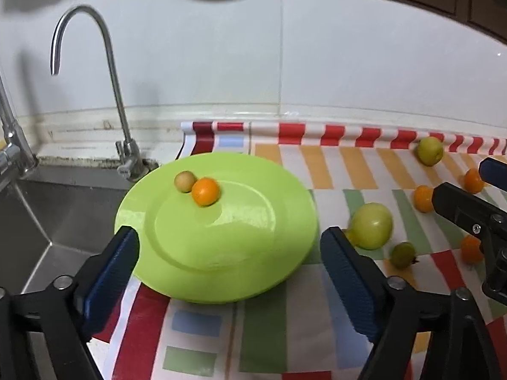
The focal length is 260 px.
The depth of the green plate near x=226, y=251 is 251 millimeters.
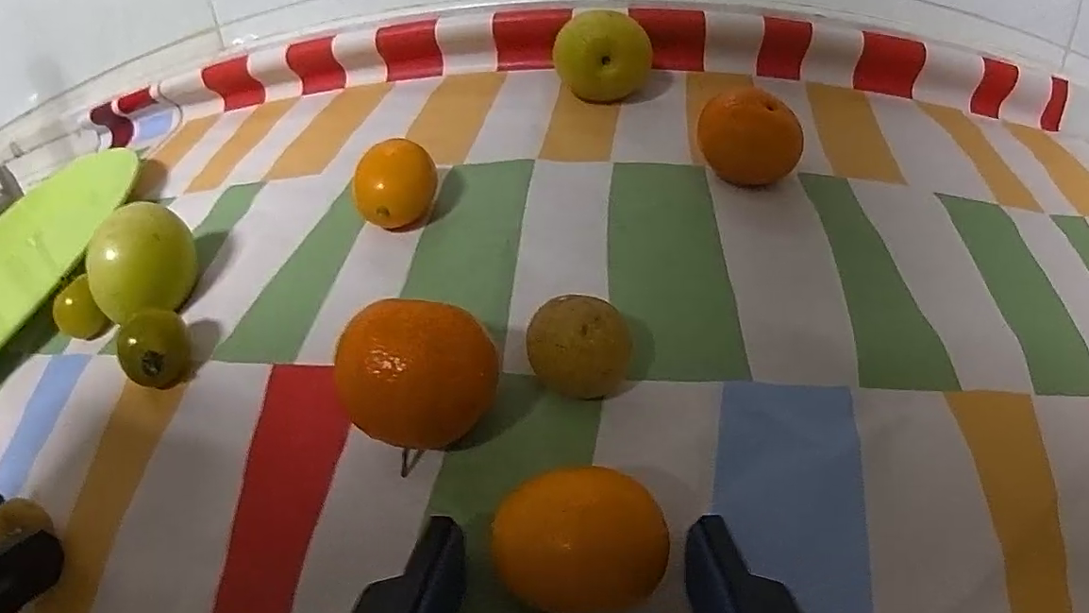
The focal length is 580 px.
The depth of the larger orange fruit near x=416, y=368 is 126 millimeters.
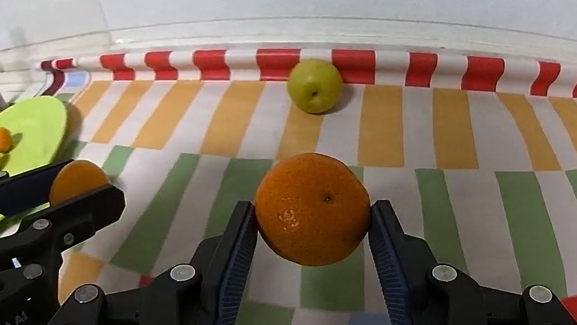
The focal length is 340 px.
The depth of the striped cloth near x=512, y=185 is 230 millimeters.
